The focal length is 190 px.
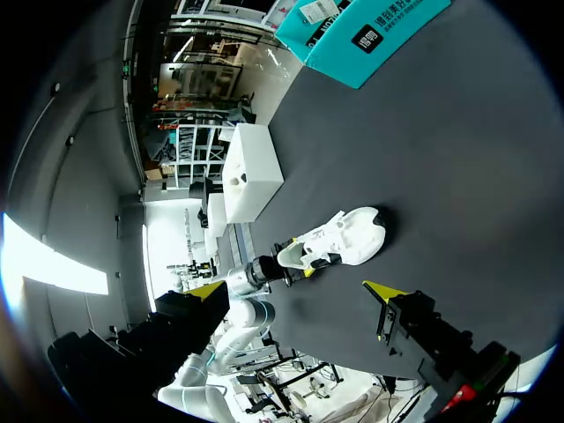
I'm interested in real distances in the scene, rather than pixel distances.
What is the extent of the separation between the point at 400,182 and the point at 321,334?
52.5cm

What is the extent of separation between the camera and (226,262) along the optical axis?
1.843 m

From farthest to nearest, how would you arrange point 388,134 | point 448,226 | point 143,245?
point 143,245 → point 388,134 → point 448,226

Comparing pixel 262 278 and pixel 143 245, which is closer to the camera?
pixel 262 278

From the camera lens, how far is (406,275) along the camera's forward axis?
296mm

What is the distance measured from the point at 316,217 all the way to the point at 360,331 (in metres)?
0.341

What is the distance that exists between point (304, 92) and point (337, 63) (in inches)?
10.80

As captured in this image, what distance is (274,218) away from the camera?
2.453ft

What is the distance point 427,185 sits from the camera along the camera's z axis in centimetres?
25.4

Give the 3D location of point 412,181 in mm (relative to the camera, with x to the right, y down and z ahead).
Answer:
(210, -62, 279)

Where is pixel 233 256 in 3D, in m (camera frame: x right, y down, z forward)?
(-0.535, 0.338, 1.506)

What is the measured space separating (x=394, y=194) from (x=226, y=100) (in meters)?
3.900

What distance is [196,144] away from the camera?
3.591 meters

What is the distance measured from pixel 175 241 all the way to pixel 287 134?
15.196ft

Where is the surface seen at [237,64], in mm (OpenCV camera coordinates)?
(-1614, -4242, 3679)

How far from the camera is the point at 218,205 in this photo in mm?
1579

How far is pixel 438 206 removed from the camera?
0.789 ft

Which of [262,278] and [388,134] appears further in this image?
[262,278]

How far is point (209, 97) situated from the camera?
2.829 meters

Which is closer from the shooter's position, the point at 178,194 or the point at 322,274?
the point at 322,274

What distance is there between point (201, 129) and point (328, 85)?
373.8 cm

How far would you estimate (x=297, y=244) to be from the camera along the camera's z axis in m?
0.494

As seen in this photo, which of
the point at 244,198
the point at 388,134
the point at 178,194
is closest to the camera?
the point at 388,134
